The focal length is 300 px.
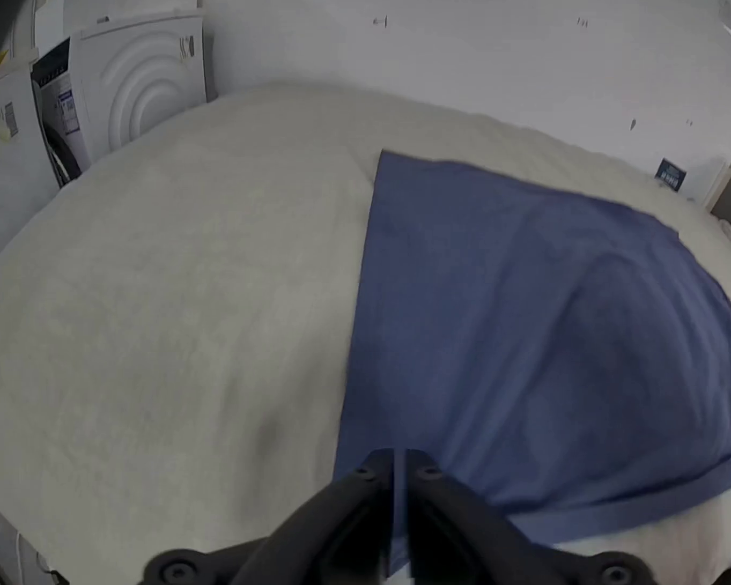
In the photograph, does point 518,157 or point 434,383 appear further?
point 518,157

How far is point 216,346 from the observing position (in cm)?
19.1

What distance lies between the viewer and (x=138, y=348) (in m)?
0.182

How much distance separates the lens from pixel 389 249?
10.54 inches

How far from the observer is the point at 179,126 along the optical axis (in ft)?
1.748

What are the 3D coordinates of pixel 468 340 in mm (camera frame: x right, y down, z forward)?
(74, 34, 208)

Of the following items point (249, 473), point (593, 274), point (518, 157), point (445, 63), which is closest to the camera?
point (249, 473)

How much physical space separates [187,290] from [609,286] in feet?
1.342

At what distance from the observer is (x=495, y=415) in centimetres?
17.0

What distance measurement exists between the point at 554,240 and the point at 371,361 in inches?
10.33

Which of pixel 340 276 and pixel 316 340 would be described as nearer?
pixel 316 340

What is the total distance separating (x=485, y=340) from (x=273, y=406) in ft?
0.500

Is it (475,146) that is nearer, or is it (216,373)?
(216,373)

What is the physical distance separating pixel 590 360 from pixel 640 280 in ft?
0.613

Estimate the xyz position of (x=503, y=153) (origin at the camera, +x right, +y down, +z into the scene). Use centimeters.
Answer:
(26.1, -27.8, 51.6)

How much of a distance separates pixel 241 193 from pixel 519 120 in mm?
996

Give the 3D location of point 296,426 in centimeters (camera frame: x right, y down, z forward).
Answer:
(-4.0, 7.5, 15.9)

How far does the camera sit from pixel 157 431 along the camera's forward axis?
0.477ft

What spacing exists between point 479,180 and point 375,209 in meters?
0.177

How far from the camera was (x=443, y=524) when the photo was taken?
60 mm

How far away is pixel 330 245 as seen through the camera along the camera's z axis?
10.58 inches

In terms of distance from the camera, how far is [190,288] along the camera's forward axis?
0.224m

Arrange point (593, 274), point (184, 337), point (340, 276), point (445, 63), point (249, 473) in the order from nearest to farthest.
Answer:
point (249, 473), point (184, 337), point (340, 276), point (593, 274), point (445, 63)
